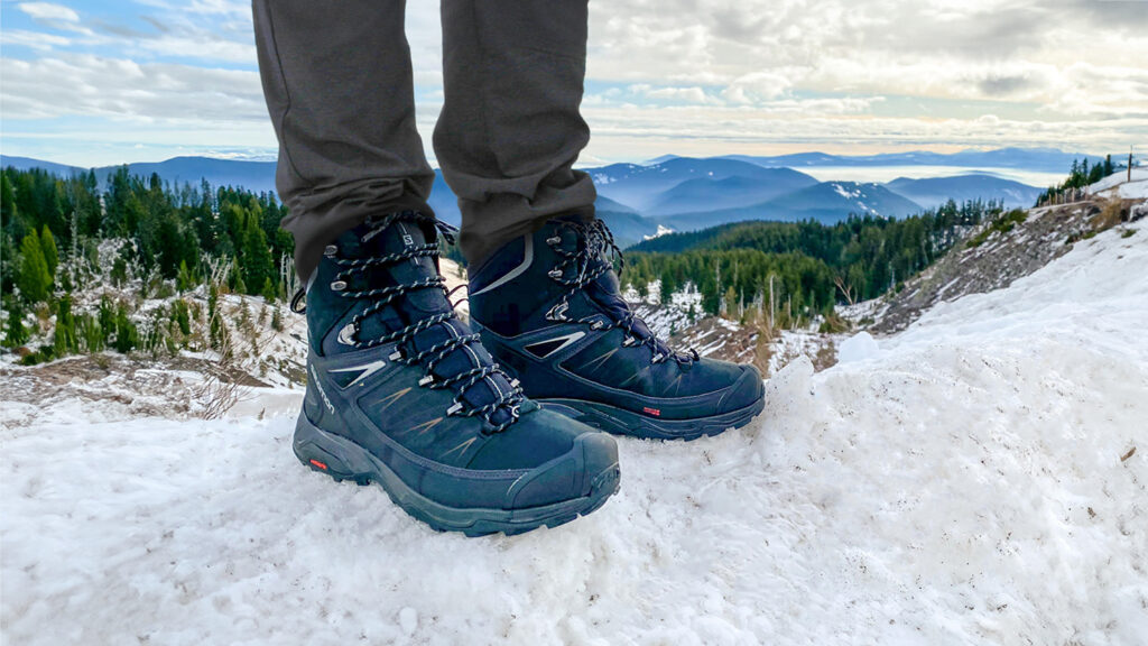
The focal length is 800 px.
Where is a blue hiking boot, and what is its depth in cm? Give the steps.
Pixel: (432, 398)
Endpoints: (317, 269), (552, 524)
Apparent size = √((552 − 317)² + (524 − 269)²) = 347 px
True size ≈ 28.3 cm
Depth = focal length × true size / apparent size = 800 × 28.3 / 347 = 65.2 cm
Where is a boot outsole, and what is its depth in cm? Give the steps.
Pixel: (431, 510)
Endpoints: (295, 455), (601, 506)
Apparent size = √((601 − 295)² + (506 − 455)²) = 310 px
True size ≈ 23.7 cm
Depth = focal length × true size / apparent size = 800 × 23.7 / 310 = 61.2 cm
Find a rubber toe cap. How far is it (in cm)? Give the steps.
Pixel: (566, 473)
Endpoints: (507, 507), (617, 445)
Apparent size = √((617 − 507)² + (507 − 445)²) = 126 px
True size ≈ 9.2 cm
Depth = focal length × true size / apparent size = 800 × 9.2 / 126 = 58.4 cm
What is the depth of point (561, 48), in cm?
70.9
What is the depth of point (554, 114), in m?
0.716
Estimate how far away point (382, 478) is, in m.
0.651
